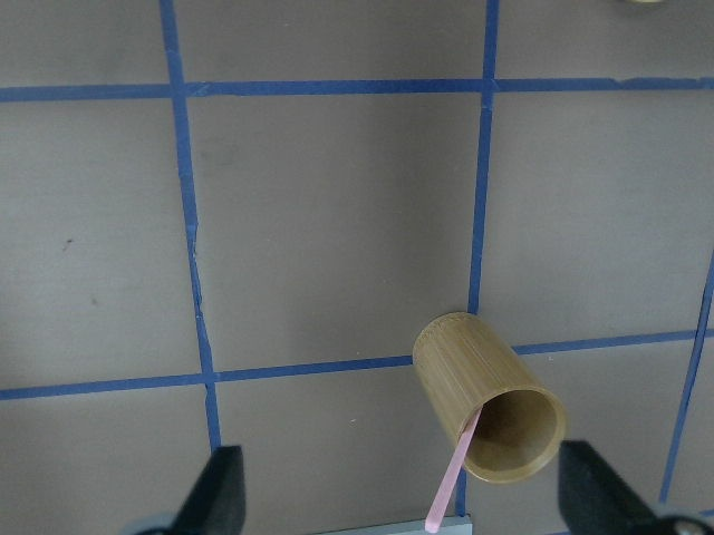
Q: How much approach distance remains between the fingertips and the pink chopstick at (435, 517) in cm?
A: ~10.7 cm.
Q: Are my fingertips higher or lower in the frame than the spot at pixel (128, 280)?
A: Lower.
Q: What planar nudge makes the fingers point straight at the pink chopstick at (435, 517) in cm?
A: Right by 2.8 cm, down by 8.8 cm.
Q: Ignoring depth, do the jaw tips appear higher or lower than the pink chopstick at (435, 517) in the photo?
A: Higher.
